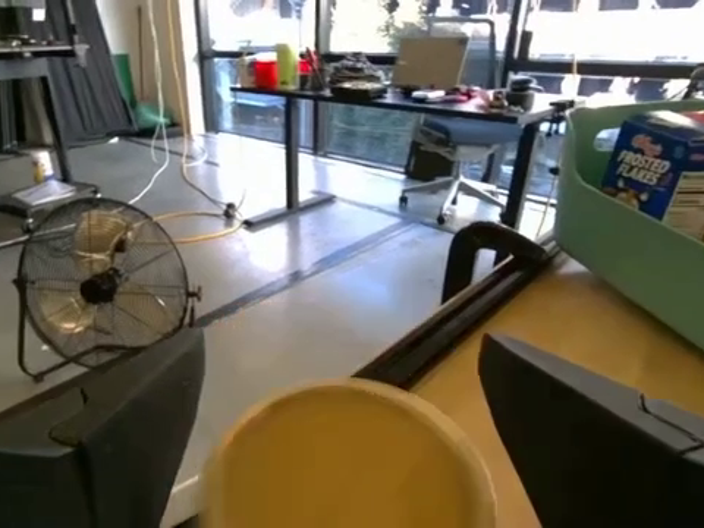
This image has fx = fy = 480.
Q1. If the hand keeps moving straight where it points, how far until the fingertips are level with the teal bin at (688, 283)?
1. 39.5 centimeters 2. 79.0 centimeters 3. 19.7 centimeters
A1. 3

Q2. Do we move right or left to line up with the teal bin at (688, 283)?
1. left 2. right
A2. 2

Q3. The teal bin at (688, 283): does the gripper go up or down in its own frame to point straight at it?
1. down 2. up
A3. 1

